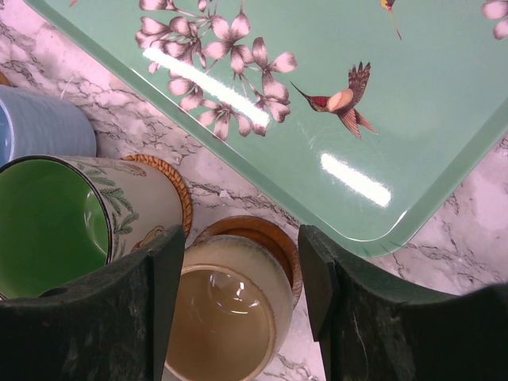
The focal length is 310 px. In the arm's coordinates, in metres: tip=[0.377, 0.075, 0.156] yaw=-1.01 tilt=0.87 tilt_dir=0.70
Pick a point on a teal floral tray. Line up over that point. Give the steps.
Teal floral tray: at (357, 115)
Where the gripper would land: (270, 208)
Error right in the picture ≈ 0.077 m
Error up in the picture ≈ 0.081 m
Picture right, in the arm's axes = (cos(yaw), sin(yaw)) = (cos(-1.01), sin(-1.01)) = (0.532, -0.847)
Picture up, in the arm's axes = (-sin(yaw), cos(yaw)) = (0.847, 0.532)
Move = error right × picture right + error up × picture up = 0.077 × (0.532, -0.847) + 0.081 × (0.847, 0.532) = (0.110, -0.022) m
Goal = tip + move = (0.377, 0.075) + (0.110, -0.022) = (0.487, 0.053) m
Distance to move = √(0.110² + (-0.022)²) = 0.112 m
Lined up before moving (within 0.02 m)? 0.112 ≥ 0.02, so no
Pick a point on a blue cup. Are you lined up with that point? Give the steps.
Blue cup: at (40, 125)
Where the gripper would land: (270, 208)
Error right in the picture ≈ -0.171 m
Error up in the picture ≈ 0.070 m
Picture right, in the arm's axes = (cos(yaw), sin(yaw)) = (cos(-1.01), sin(-1.01)) = (0.532, -0.847)
Picture up, in the arm's axes = (-sin(yaw), cos(yaw)) = (0.847, 0.532)
Move = error right × picture right + error up × picture up = -0.171 × (0.532, -0.847) + 0.070 × (0.847, 0.532) = (-0.032, 0.182) m
Goal = tip + move = (0.377, 0.075) + (-0.032, 0.182) = (0.345, 0.257) m
Distance to move = √((-0.032)² + 0.182²) = 0.185 m
Lined up (within 0.02 m)? 0.185 ≥ 0.02, so no
